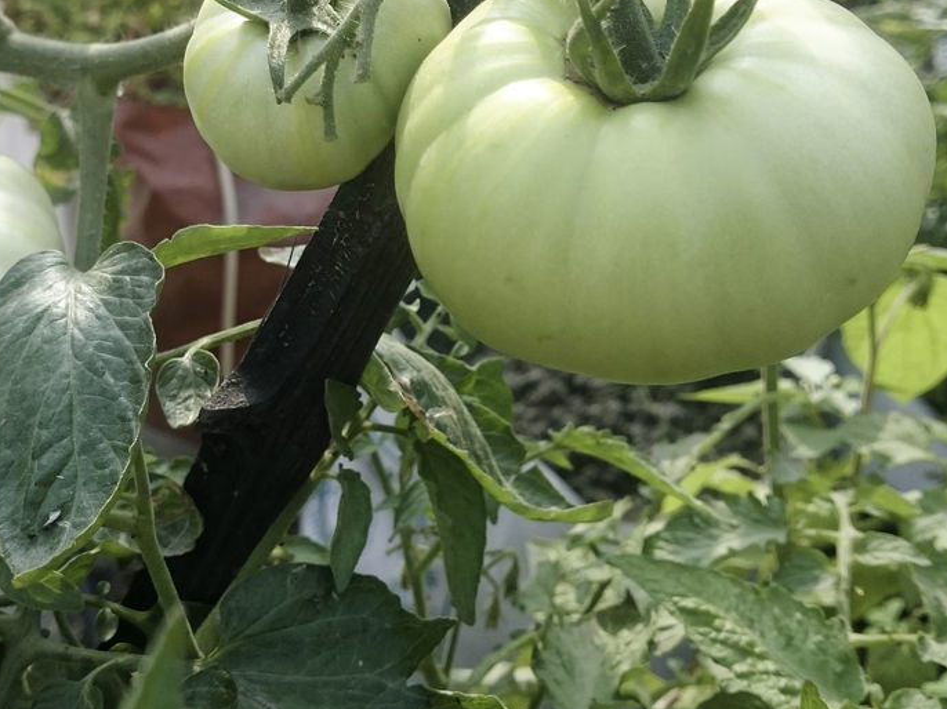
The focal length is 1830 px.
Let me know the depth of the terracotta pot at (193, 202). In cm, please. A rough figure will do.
73
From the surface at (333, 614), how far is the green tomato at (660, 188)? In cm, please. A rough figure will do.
14
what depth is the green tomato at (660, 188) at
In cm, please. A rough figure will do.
29
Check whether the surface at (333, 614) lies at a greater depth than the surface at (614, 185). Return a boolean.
True
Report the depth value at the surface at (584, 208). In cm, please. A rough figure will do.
29
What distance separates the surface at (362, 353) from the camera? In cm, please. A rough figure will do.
38
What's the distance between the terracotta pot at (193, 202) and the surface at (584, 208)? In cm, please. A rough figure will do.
45
